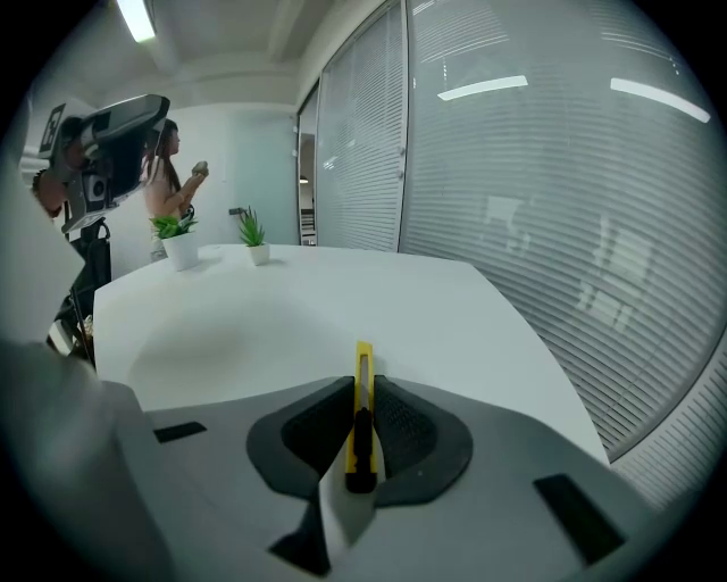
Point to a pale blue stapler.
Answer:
pale blue stapler not found
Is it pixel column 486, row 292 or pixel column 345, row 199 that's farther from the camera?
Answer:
pixel column 345, row 199
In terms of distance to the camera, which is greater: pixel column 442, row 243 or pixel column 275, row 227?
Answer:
pixel column 275, row 227
